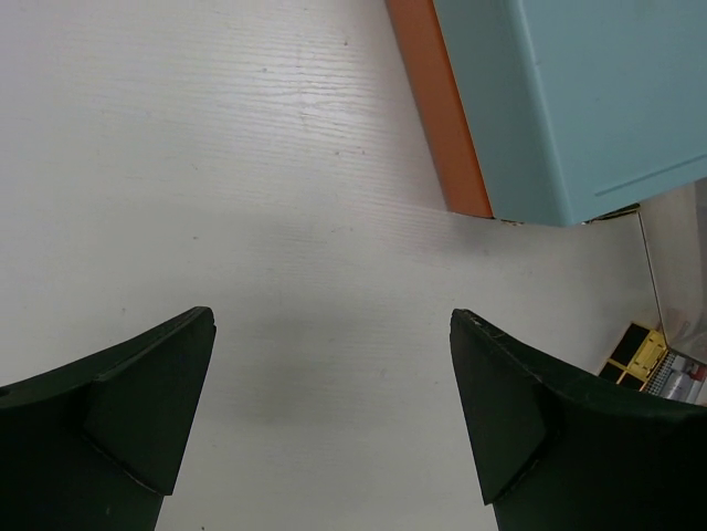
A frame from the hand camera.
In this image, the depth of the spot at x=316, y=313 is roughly 32.5 centimeters.
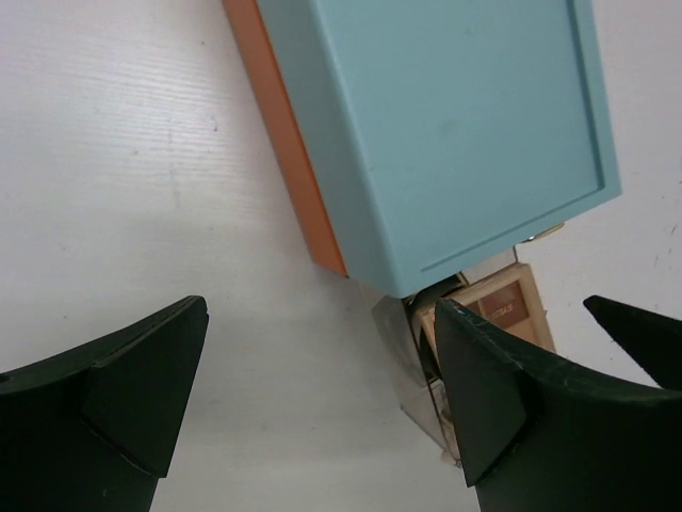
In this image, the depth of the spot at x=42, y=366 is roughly 8.5 centimeters.
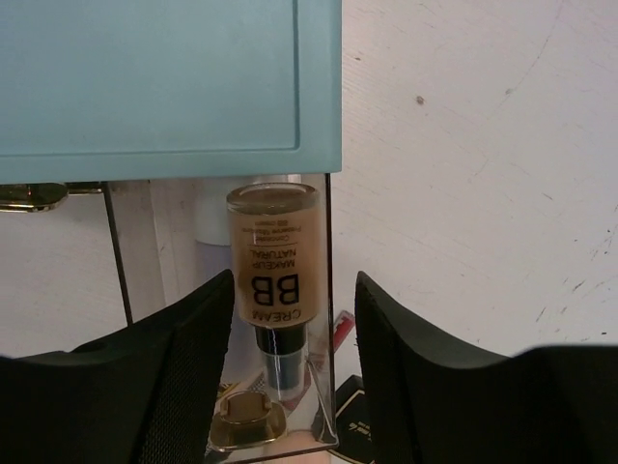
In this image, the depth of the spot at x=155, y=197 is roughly 26.0 centimeters.
